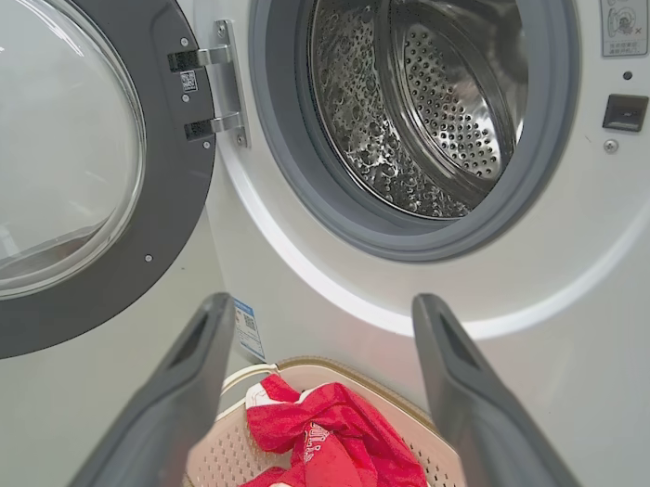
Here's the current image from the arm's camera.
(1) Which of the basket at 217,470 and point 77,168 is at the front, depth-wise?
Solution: point 77,168
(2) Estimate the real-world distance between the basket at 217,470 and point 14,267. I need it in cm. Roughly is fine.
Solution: 29
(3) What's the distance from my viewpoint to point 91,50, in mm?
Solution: 382
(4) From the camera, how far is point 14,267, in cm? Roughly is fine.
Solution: 40
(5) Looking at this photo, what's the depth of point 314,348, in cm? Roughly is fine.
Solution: 57
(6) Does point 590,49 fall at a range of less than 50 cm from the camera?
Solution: yep
